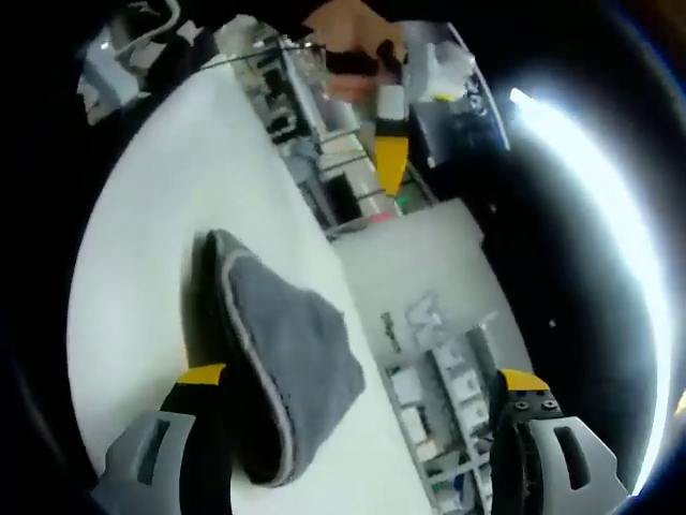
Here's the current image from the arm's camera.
Checking: how far is the towel at pixel column 287, row 354 from my camera right now?
A: 0.27 m
B: 0.07 m
C: 0.11 m
D: 0.17 m
Answer: D
Checking: how far is the spot at pixel column 377, row 353 from my camera right now?
A: 7.95 m
B: 4.79 m
C: 1.74 m
D: 2.89 m
Answer: D
Checking: how far is the spot at pixel column 526, row 197 from my camera right now?
A: 1.03 m
B: 2.15 m
C: 4.51 m
Answer: B
Checking: how far is the spot at pixel column 291, row 124 from my camera right now?
A: 2.62 m
B: 1.29 m
Answer: A
Checking: how far is the spot at pixel column 430, row 395 from my camera right now?
A: 4.05 m
B: 2.56 m
C: 6.40 m
D: 1.62 m
Answer: B
Checking: how far is the spot at pixel column 449, row 124 from my camera right now?
A: 2.11 m
B: 0.91 m
C: 1.38 m
D: 0.60 m
Answer: D
